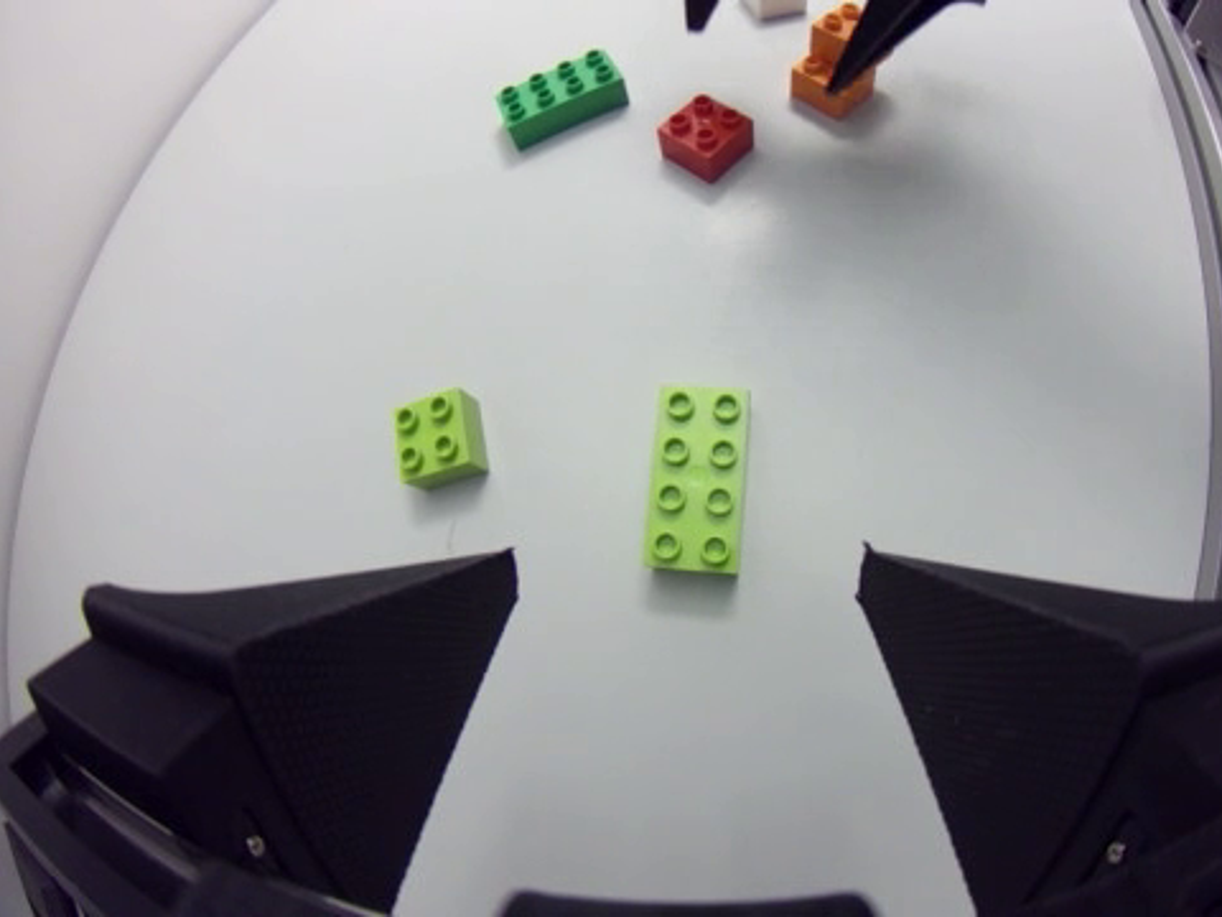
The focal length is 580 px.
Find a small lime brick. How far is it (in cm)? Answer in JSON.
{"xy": [436, 436], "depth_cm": 20.4}
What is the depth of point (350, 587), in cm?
6.8
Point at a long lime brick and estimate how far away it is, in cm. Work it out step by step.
Location: (703, 477)
Endpoints: (690, 571), (703, 388)
Size in pixels = sqrt((703 - 690)**2 + (571 - 388)**2) = 183 px
Real size ~ 6.2 cm
Distance = focal length * real size / size in pixels = 580 * 6.2 / 183 = 19.7 cm
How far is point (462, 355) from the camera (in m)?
0.238
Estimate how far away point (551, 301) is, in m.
0.239
